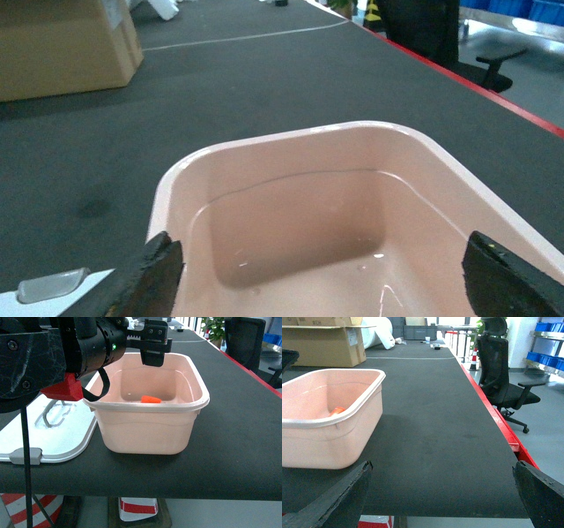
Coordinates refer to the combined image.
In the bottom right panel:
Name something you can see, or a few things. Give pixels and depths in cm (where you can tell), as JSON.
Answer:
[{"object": "brown cardboard carton", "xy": [326, 343]}, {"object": "long dark grey table", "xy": [432, 436], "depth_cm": 50.4}, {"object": "black office chair", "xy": [502, 378], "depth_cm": 155.9}]

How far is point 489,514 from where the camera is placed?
0.333 meters

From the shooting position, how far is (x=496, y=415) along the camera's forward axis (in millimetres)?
622

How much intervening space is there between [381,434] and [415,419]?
5.18 inches

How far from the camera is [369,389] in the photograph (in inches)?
16.07

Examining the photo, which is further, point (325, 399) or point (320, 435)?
point (325, 399)

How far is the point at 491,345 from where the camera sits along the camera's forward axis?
1.491 metres

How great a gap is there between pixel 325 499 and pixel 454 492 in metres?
0.312

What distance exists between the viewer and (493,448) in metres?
0.458

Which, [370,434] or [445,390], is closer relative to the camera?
[370,434]

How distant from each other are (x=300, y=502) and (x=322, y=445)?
118 millimetres

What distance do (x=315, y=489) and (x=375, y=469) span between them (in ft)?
0.397

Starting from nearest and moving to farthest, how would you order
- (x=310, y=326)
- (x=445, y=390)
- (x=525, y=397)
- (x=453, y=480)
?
(x=453, y=480), (x=445, y=390), (x=310, y=326), (x=525, y=397)

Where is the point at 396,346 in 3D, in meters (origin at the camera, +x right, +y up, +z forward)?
(-0.352, 0.982, 2.141)

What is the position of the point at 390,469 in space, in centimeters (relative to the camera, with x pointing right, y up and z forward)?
(-7.7, -9.5, 39.5)

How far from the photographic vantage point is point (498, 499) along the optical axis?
0.339 metres

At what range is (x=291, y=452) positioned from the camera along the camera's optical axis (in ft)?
1.116

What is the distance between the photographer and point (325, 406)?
0.584 meters
